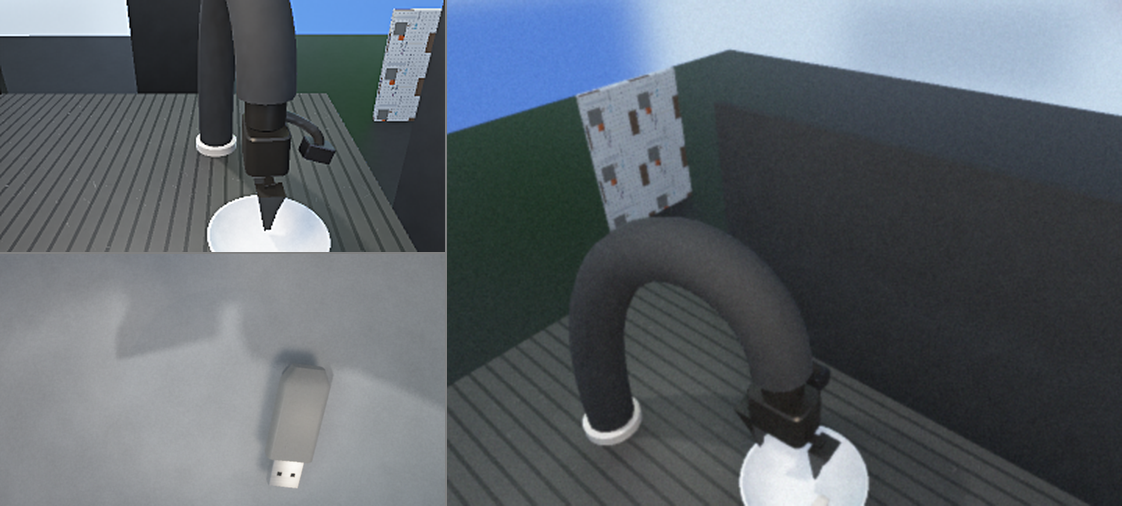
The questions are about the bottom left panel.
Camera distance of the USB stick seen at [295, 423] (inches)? Close to 6.4 inches.
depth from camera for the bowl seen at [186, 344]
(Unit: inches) Depth: 6.2 inches.
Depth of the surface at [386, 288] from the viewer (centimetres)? Around 14.4 centimetres.
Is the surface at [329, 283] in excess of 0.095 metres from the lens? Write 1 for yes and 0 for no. 1
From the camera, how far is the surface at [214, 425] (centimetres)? 17.0 centimetres or so.
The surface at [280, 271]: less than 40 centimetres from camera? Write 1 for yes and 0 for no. 1
